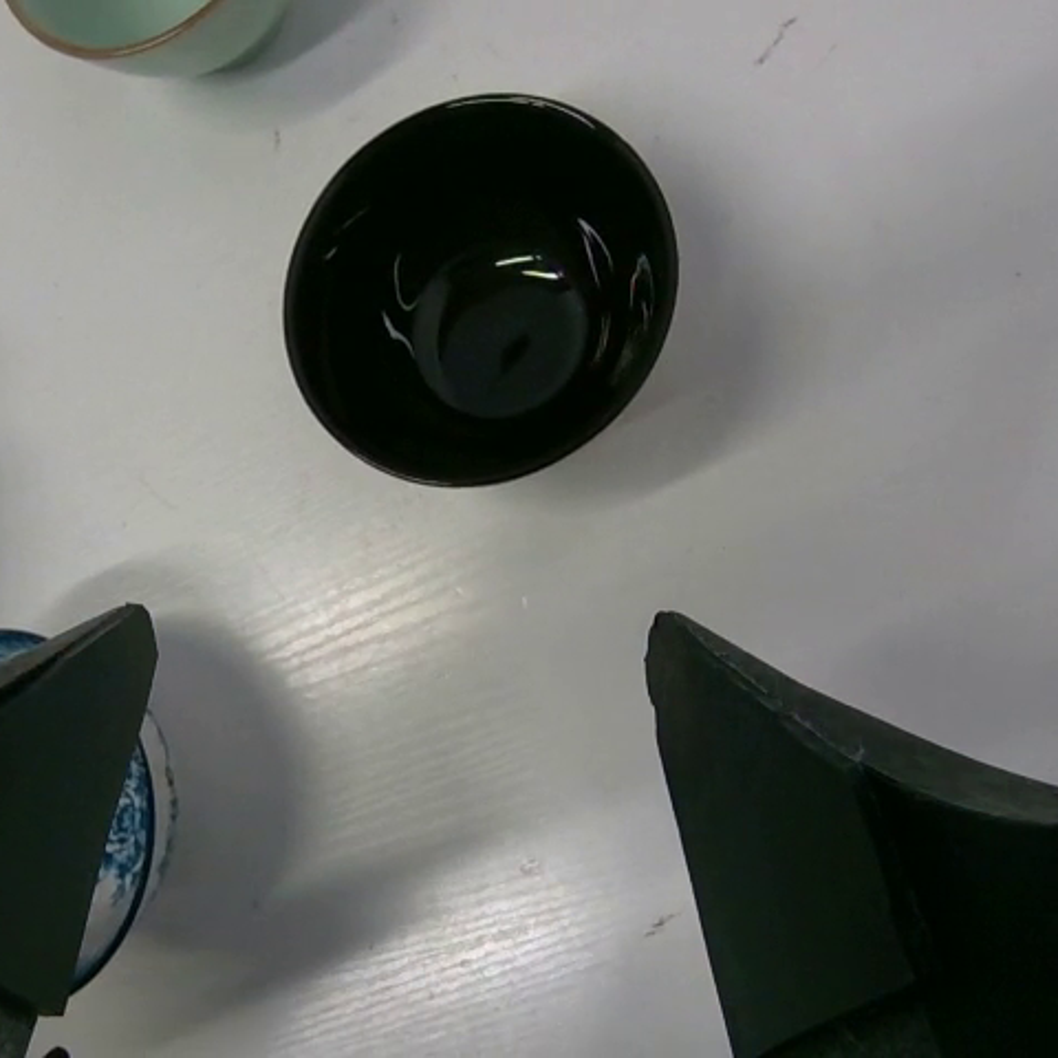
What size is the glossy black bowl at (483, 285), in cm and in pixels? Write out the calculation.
Physical size ≈ 11.0 cm
Opposite edges: (287, 289), (675, 289)
Size in the image = 675 − 287 = 388 px
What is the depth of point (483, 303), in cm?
28.3
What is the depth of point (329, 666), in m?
0.30
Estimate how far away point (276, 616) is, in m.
0.31
